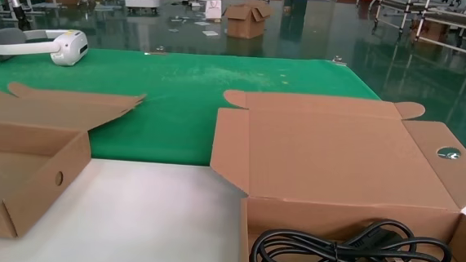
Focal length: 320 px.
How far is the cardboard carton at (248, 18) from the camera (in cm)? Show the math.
Real size ≈ 40.2 cm
Endpoints: (246, 1), (252, 38)
Size in the image = √((252 - 246)² + (38 - 1)²) = 37 px
Depth = focal length × real size / size in the image = 320 × 40.2 / 37 = 347.7 cm
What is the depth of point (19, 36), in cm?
87.0
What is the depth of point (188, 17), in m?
4.608
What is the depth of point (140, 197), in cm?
41.9
